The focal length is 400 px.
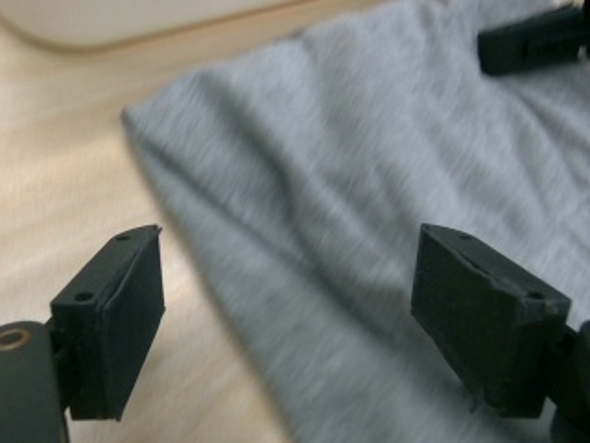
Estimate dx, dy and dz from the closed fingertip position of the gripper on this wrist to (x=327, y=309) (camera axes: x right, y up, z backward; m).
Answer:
(0.011, -0.023, -0.024)

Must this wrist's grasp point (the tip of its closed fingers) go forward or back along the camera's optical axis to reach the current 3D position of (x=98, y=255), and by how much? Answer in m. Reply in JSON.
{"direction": "back", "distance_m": 0.035}

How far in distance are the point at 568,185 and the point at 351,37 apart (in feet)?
0.38

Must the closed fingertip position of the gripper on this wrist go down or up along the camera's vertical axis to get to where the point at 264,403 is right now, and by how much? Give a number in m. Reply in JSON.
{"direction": "down", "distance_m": 0.047}

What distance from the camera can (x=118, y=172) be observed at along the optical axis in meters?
0.14

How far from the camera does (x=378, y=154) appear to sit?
0.16 meters

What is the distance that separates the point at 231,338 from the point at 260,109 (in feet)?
0.29

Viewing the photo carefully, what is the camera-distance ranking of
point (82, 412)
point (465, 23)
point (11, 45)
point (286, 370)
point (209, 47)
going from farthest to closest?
point (465, 23) > point (209, 47) > point (11, 45) > point (286, 370) > point (82, 412)

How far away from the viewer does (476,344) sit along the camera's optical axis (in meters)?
0.08

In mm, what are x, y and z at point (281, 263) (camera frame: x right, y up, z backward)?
(-5, -14, -139)

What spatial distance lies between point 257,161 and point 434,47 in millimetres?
116

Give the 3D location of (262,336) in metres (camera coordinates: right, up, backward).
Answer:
(-0.010, -0.036, -0.126)

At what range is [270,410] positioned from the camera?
11.7 cm

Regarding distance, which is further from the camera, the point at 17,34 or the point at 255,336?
the point at 17,34

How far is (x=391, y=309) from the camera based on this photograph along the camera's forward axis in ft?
0.41

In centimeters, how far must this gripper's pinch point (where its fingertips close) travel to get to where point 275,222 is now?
3.3

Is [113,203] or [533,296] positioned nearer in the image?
[533,296]

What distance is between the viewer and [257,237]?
5.54 inches

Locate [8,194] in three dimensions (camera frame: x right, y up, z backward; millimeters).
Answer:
(-91, 9, -118)

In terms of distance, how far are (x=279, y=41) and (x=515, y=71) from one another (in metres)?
0.12

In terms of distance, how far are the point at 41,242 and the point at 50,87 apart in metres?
0.07

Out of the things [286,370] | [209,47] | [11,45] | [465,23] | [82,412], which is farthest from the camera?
[465,23]

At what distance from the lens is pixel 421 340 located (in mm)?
120

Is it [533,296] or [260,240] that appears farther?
[260,240]

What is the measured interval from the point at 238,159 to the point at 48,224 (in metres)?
0.07

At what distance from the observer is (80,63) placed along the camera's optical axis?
15.2 centimetres

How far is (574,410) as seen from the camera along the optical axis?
0.224 feet
